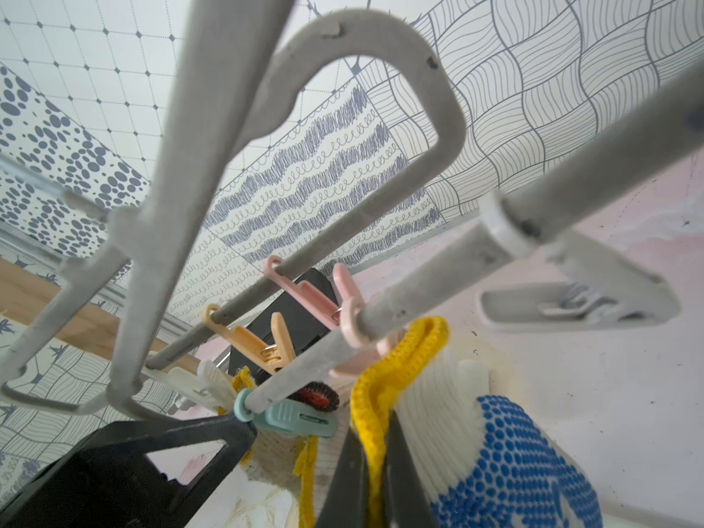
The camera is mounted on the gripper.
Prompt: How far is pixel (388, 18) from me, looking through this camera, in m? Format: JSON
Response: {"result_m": 0.069}

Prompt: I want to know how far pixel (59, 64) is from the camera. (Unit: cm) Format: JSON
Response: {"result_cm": 43.8}

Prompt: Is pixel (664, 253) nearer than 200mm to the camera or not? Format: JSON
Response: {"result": false}

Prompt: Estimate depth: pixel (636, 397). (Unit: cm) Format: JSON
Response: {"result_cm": 23.2}

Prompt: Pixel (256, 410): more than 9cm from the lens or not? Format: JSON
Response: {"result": true}

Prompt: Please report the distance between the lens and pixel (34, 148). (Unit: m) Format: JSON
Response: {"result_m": 0.544}

